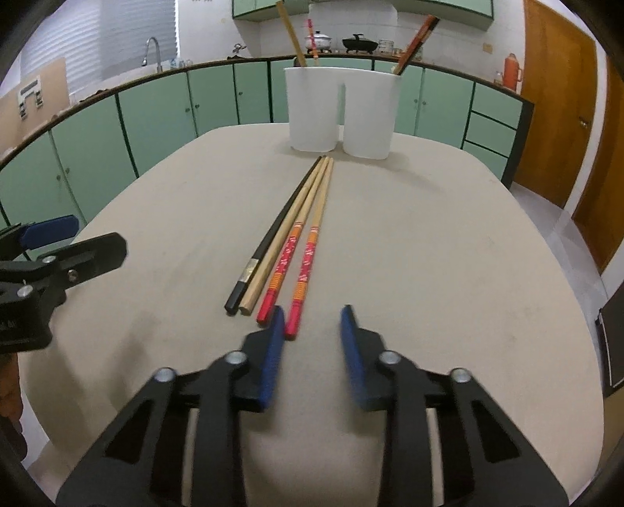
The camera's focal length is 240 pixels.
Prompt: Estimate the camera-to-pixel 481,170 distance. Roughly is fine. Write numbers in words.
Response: Thirty-one centimetres

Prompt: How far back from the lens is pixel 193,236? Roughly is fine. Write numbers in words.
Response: Eighteen centimetres

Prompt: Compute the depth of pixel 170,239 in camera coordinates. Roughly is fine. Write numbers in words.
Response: Eighteen centimetres

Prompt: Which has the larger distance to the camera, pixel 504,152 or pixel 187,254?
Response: Pixel 504,152

